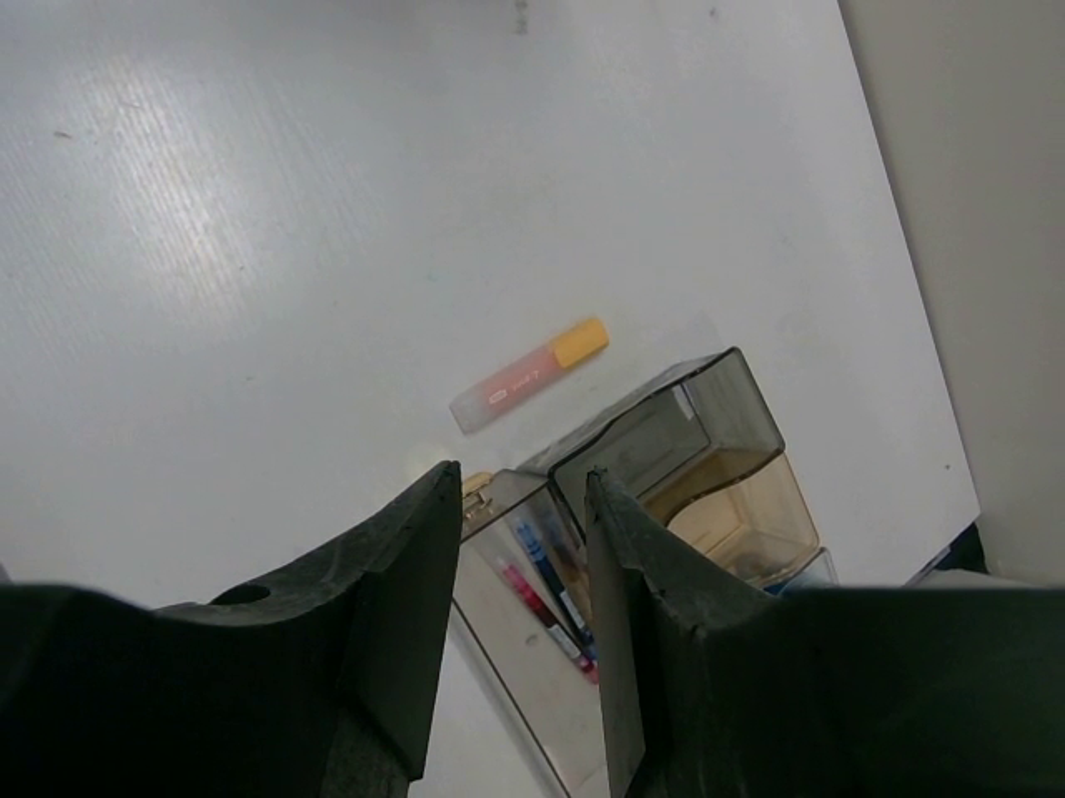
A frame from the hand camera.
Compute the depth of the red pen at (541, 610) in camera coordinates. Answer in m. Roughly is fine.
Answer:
0.43 meters
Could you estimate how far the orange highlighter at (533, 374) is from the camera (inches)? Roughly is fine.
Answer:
16 inches
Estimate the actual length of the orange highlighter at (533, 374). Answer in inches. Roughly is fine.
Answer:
5 inches
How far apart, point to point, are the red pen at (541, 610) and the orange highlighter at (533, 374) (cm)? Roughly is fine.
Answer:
15 centimeters
